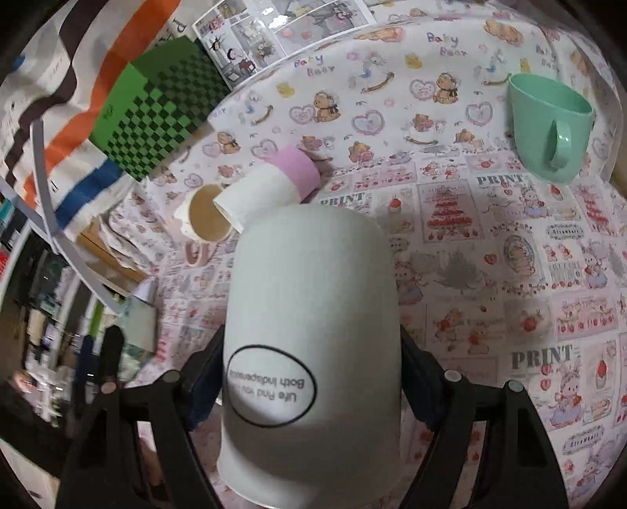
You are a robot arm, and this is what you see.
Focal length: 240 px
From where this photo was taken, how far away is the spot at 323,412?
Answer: 6.5cm
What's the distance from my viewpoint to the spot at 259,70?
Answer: 24.5cm
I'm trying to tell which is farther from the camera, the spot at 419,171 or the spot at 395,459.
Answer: the spot at 419,171
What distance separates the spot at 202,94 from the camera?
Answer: 22.7cm
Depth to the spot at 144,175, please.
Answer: 29.3cm
